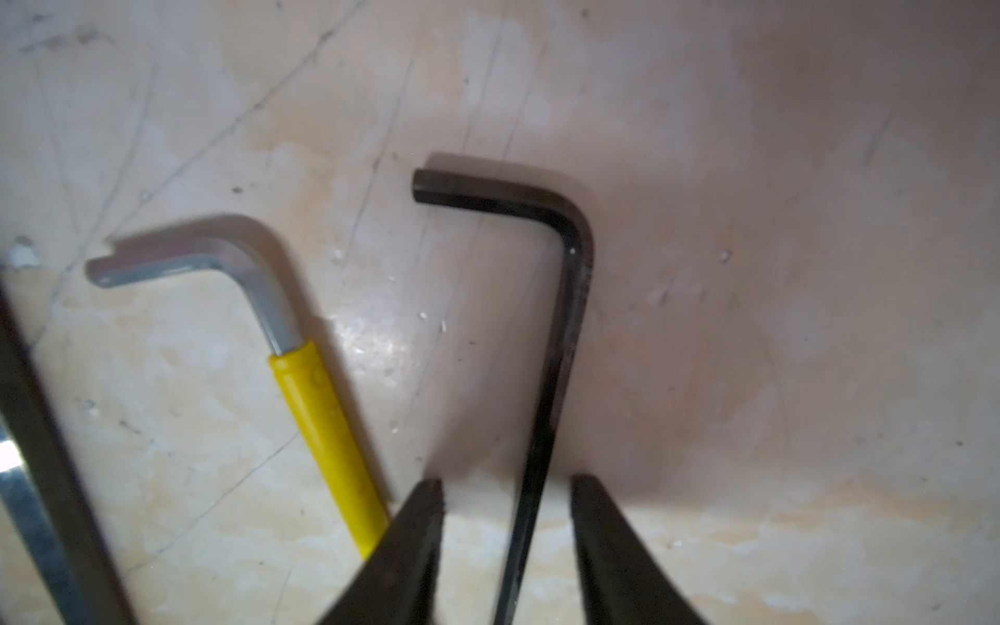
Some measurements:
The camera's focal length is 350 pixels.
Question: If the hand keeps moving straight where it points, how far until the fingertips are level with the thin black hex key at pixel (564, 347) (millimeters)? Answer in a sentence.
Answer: The thin black hex key at pixel (564, 347) is 6 millimeters ahead.

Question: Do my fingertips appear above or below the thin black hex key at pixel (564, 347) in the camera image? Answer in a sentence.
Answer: The fingertips appear below the thin black hex key at pixel (564, 347) in the camera image.

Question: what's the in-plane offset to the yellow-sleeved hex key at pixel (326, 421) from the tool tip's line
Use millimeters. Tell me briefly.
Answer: Move the gripper 42 millimeters left and 29 millimeters up.

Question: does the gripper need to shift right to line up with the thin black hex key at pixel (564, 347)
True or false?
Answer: true

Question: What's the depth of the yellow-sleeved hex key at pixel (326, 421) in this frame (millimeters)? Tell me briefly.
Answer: 83 millimeters.

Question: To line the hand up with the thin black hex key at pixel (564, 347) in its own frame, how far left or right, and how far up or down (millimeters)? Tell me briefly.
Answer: Move 14 millimeters right and 45 millimeters up.

